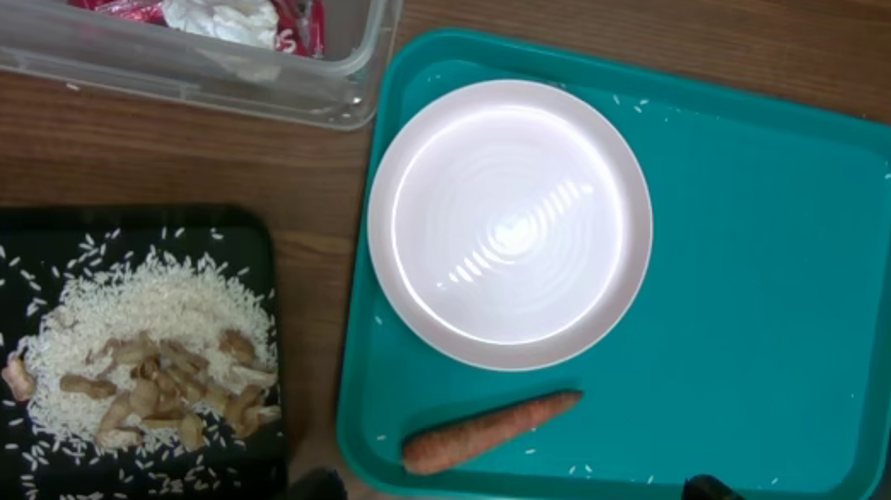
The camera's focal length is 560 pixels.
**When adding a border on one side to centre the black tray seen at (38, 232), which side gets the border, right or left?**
left

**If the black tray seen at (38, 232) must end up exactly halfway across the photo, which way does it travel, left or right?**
right

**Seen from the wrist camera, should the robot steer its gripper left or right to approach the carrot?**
left

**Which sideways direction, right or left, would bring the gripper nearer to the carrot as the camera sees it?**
left

